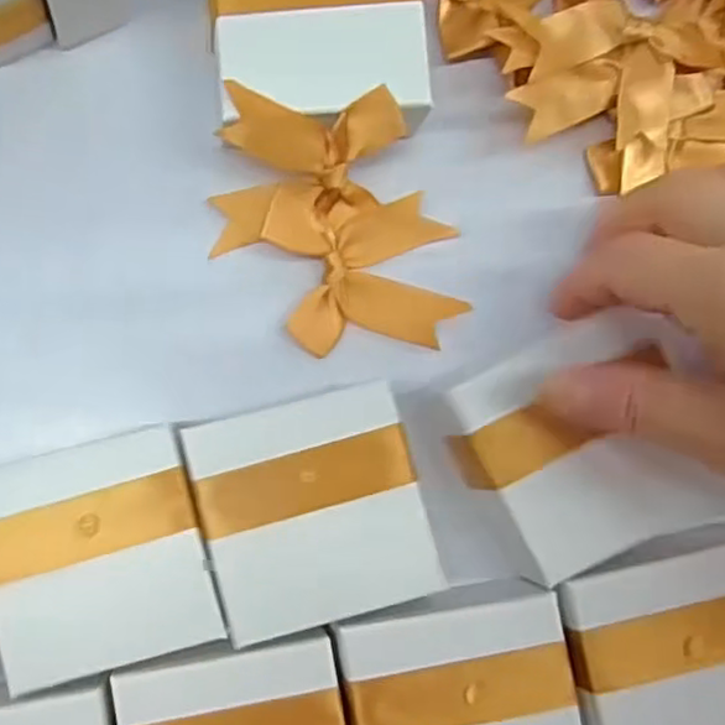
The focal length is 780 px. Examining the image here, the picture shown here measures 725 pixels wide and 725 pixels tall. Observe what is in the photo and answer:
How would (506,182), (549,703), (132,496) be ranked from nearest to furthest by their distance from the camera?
(132,496)
(549,703)
(506,182)

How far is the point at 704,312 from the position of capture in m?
0.224

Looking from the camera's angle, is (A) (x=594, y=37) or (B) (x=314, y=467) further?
(A) (x=594, y=37)

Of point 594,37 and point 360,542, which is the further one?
point 594,37

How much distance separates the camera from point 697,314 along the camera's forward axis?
0.226 meters

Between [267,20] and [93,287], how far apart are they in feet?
0.353

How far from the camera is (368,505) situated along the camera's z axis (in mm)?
254

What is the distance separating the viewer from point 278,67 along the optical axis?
10.21 inches

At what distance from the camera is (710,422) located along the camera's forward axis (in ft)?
0.736

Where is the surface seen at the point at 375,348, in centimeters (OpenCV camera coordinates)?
(0.2, -0.5, 28.4)

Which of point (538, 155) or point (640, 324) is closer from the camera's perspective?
point (640, 324)

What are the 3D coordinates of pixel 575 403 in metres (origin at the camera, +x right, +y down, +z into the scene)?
(0.059, 0.012, 0.244)

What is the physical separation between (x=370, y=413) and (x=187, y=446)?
0.196ft

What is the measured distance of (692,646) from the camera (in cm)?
26.8

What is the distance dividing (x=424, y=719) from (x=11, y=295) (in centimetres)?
19.8

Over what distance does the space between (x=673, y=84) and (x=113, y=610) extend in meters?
0.257

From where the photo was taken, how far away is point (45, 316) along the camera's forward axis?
262mm

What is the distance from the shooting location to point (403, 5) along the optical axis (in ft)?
0.879

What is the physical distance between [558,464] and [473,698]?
78 millimetres

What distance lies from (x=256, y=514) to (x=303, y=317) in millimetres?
72

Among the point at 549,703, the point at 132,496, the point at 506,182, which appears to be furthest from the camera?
the point at 506,182

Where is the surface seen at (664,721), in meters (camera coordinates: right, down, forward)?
(0.091, 0.113, 0.268)

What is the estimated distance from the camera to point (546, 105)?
28.2 centimetres
